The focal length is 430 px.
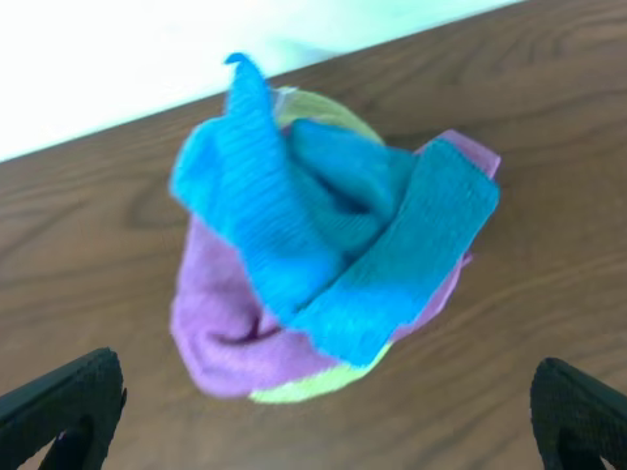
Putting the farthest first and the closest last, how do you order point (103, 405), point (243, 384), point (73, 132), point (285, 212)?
point (73, 132)
point (243, 384)
point (285, 212)
point (103, 405)

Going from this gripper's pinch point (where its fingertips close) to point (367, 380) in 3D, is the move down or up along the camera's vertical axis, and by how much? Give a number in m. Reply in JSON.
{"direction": "down", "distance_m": 0.060}

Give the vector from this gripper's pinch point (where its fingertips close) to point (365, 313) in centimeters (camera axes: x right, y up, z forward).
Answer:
(2.4, -0.5, 11.6)

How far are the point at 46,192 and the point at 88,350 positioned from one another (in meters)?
0.144

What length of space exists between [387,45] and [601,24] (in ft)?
0.559

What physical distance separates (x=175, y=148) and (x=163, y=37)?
84 mm

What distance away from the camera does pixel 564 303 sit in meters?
0.270

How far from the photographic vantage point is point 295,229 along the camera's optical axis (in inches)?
7.89

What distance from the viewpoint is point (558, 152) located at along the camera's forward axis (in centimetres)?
30.2

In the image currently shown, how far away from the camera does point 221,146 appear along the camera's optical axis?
221mm

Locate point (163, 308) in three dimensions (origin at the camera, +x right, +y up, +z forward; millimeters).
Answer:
(-109, -54, 311)

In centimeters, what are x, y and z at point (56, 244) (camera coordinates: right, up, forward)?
(-20.5, -0.8, 34.3)

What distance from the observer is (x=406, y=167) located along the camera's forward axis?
21.4cm

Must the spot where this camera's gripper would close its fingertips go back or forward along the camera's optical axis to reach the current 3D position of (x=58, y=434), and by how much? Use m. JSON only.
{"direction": "back", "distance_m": 0.019}

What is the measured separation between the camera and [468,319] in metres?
0.277

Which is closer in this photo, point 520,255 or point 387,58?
point 520,255

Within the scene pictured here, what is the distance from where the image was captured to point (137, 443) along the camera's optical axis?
285 mm

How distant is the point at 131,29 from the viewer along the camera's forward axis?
30.7cm

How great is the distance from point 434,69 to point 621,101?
140 mm

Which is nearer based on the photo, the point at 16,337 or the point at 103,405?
the point at 103,405

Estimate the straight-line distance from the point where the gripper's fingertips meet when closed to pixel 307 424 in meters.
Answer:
0.198

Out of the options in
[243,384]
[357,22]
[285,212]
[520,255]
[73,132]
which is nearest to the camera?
[285,212]

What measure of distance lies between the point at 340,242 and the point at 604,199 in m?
0.210

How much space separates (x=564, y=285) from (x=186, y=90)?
1.067 feet

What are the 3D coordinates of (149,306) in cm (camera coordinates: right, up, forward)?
(-12.0, -5.2, 31.3)

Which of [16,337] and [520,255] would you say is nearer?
[520,255]

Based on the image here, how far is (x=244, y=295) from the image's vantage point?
24.9cm
